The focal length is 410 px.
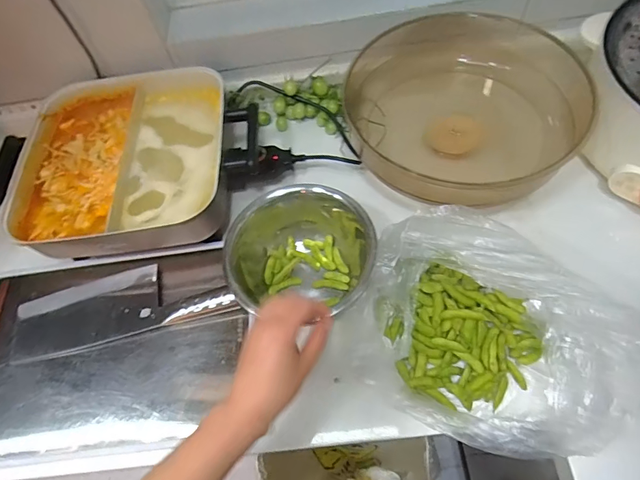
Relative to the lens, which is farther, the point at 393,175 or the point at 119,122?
the point at 119,122

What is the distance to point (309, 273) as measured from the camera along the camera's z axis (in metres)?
0.60

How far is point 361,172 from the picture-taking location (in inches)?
26.61

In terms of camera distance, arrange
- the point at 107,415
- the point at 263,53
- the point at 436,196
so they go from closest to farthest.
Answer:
the point at 107,415, the point at 436,196, the point at 263,53

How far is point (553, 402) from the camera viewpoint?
0.44 meters

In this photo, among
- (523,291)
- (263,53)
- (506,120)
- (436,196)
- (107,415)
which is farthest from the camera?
(263,53)

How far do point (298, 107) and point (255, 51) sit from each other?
155 mm

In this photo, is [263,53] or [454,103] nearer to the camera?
[454,103]

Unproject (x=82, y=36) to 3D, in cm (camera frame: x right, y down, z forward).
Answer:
(-37.1, -31.9, 63.6)

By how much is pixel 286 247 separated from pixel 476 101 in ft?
1.29

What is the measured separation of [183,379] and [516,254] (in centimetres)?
43.8

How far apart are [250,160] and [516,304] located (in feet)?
1.34

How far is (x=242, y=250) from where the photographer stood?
0.59 meters

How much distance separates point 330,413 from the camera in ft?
1.73

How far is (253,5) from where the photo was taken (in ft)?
2.47

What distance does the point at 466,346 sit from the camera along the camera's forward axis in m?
0.51

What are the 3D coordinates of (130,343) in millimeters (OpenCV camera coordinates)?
(-256, 139, 550)

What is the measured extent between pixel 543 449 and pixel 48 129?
0.81 metres

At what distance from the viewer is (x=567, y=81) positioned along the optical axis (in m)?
0.66

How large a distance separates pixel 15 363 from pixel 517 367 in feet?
2.17

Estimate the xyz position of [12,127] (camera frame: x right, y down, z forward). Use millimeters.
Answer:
(-587, -216, 777)

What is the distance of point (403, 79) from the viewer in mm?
686

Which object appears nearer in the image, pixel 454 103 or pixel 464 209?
pixel 464 209
